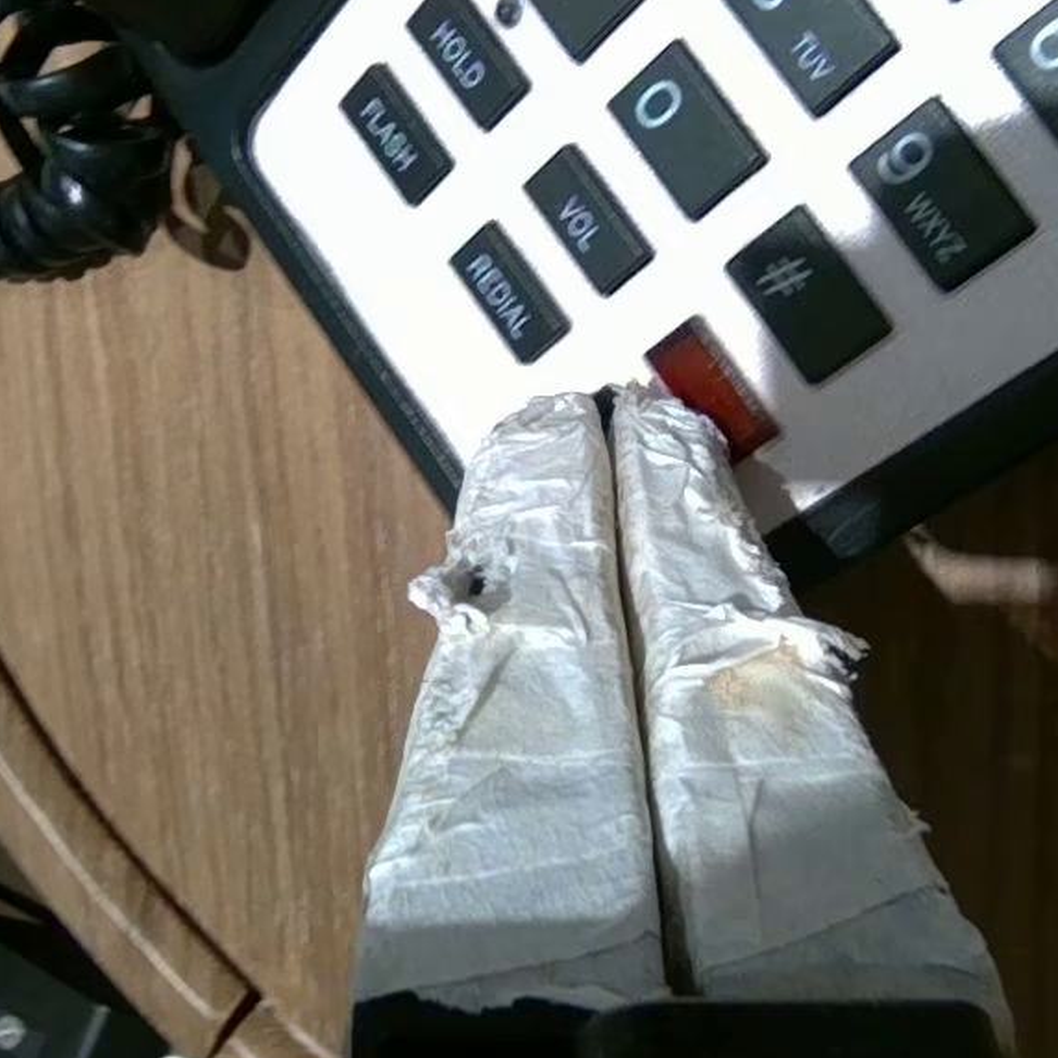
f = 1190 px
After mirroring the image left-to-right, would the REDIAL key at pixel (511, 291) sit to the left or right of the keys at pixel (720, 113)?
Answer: right
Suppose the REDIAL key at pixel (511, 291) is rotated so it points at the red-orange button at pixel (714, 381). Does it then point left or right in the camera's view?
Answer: right
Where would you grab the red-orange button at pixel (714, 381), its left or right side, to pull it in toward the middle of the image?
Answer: left
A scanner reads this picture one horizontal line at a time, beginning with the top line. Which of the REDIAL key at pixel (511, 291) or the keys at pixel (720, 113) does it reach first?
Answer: the keys
